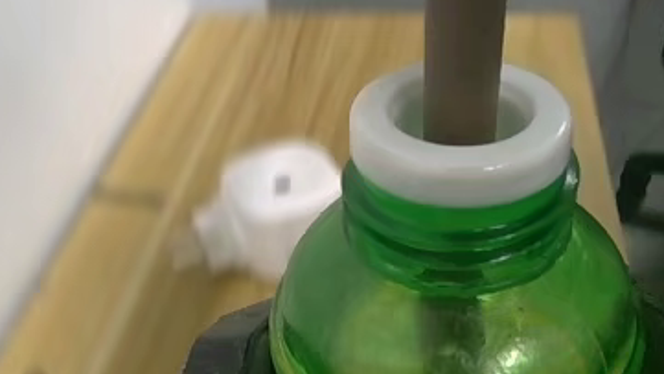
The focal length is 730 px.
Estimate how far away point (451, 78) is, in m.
0.067
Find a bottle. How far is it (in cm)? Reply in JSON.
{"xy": [457, 338], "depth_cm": 7.2}
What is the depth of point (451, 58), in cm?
6.6
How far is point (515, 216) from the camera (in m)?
0.066
